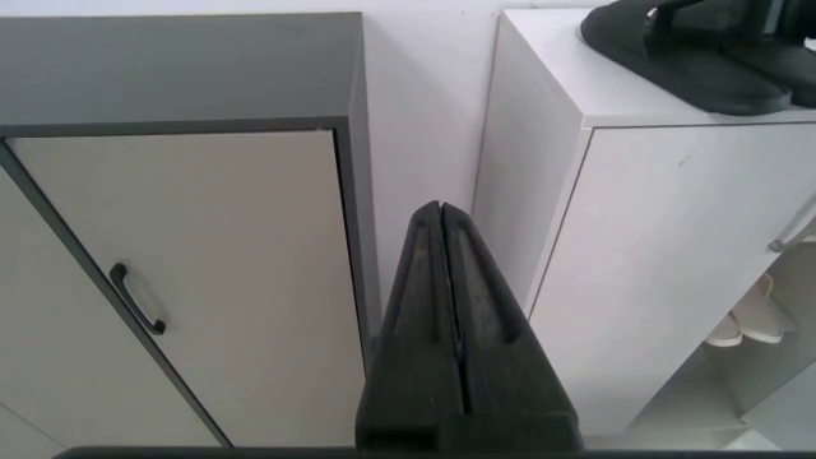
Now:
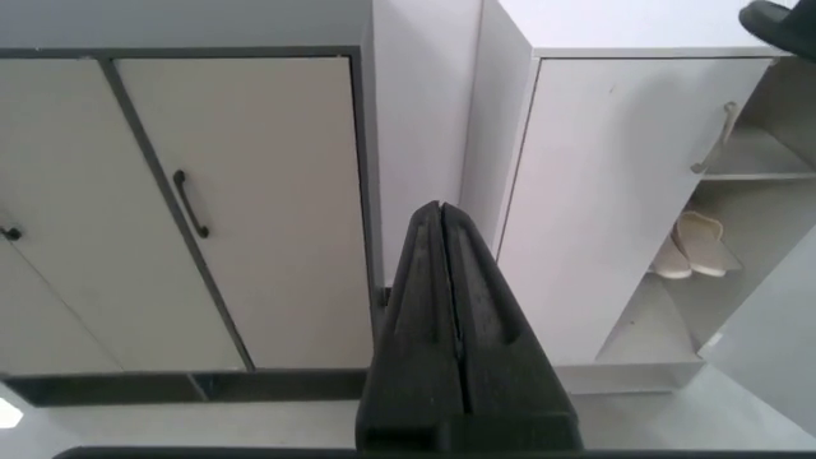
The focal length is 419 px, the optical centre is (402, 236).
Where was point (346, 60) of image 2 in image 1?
[329, 134]
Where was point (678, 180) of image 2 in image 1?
[752, 257]
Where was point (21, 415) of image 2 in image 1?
out of view
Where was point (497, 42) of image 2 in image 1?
[521, 86]
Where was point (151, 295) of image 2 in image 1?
[103, 386]
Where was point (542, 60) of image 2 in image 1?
[595, 129]
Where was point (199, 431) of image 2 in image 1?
out of view
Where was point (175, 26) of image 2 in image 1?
[94, 86]
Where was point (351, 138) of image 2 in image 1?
[335, 226]
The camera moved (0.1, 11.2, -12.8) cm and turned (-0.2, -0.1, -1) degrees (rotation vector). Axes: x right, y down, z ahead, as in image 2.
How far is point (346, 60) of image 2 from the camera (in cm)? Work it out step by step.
Same point in image 1: (329, 134)
Lens distortion: small
Corrected for the turn = (329, 134) rotated by (0.2, 0.1, 1) degrees = (331, 131)
Parallax in y = 131 - 60 = 71 px
Pixels from centre = 131 - 236 = -105 px
Depth = (focal length * move down - pixels from centre * move ahead) / parallax = (419 * 11.2 - (-105) * (-12.8)) / 71 = (4692.8 - 1344) / 71 = 3348.8 / 71 = 47.2 cm
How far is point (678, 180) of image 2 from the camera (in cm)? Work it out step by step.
Same point in image 1: (752, 257)
Lens distortion: small
Corrected for the turn = (752, 257) rotated by (0.2, 0.1, 1) degrees = (753, 262)
Parallax in y = 262 - 180 = 82 px
Pixels from centre = 262 - 236 = 26 px
Depth = (focal length * move down - pixels from centre * move ahead) / parallax = (419 * 11.2 - 26 * (-12.8)) / 82 = (4692.8 - (-332.8)) / 82 = 5025.6 / 82 = 61.3 cm
